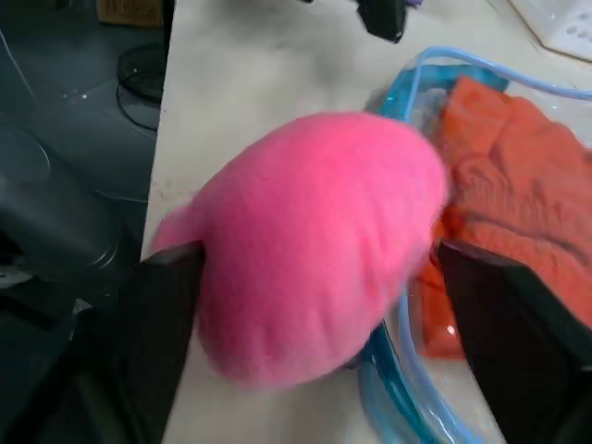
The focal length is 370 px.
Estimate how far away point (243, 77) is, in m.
0.257
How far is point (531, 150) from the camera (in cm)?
22.2
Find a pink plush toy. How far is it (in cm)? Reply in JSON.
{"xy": [313, 222], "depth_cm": 8.9}
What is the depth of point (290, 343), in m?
0.088
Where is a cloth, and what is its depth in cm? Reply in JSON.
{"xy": [521, 205], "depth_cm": 19.3}
